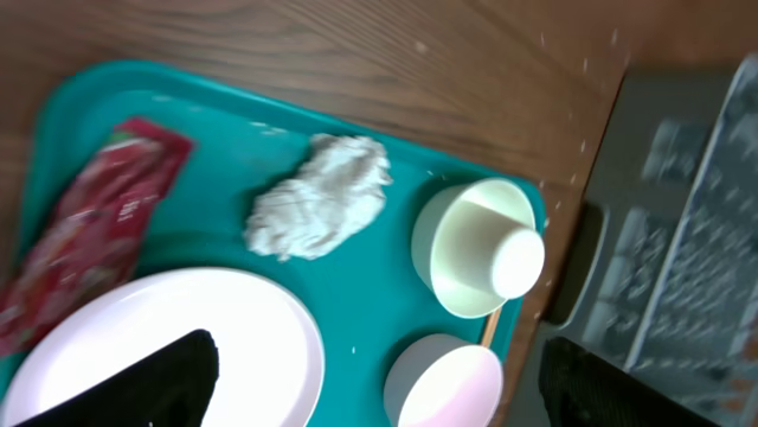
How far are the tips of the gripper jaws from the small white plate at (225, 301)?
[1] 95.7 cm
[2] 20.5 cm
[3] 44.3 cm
2
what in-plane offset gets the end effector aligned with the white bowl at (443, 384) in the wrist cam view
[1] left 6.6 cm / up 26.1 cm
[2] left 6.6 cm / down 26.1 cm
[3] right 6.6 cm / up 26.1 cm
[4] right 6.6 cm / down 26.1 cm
4
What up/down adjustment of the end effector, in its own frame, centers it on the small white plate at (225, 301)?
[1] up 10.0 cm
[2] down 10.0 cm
2
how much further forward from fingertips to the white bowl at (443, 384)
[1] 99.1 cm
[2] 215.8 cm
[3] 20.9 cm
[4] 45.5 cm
3
